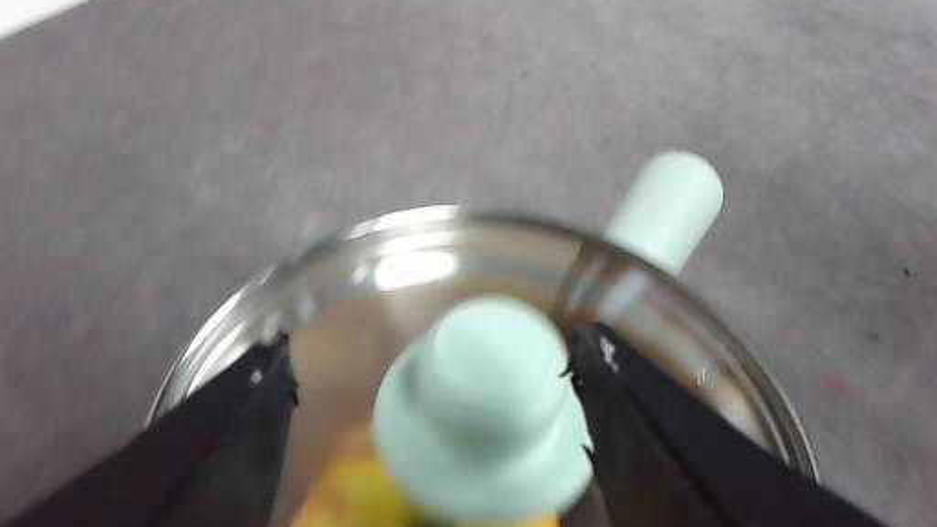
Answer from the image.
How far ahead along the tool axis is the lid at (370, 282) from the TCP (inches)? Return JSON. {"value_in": 4.2}
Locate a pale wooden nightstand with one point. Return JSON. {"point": null}
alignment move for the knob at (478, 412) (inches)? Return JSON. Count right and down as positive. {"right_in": 0.3, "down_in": 1.4}
